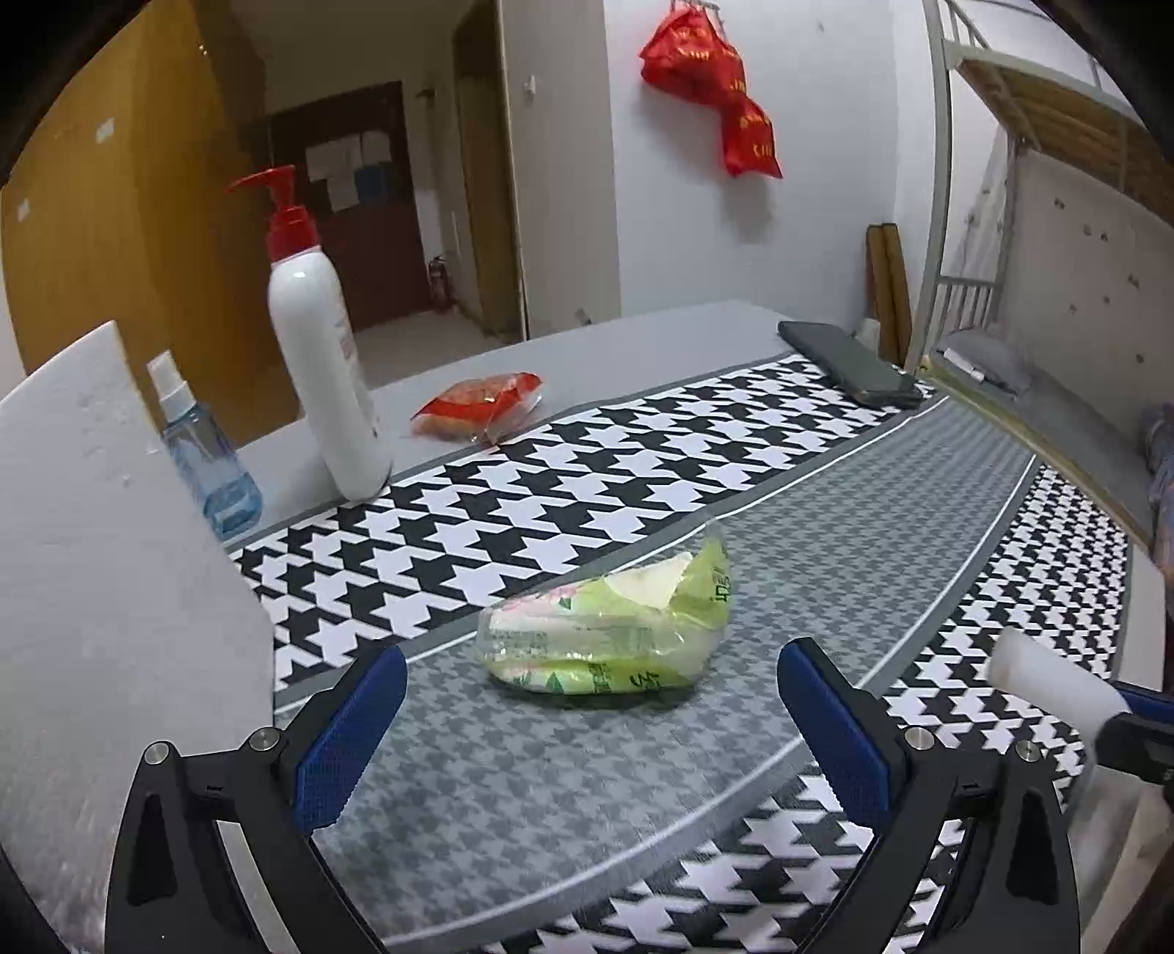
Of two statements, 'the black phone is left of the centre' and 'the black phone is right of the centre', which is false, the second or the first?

the first

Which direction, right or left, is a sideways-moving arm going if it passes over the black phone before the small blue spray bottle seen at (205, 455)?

left

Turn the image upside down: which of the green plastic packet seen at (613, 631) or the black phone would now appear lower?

the black phone

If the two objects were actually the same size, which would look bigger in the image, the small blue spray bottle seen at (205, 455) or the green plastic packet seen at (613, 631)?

the green plastic packet

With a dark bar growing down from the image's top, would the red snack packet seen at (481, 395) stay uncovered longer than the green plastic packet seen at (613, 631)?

no

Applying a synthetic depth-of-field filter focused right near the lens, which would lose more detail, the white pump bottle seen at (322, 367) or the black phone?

the black phone

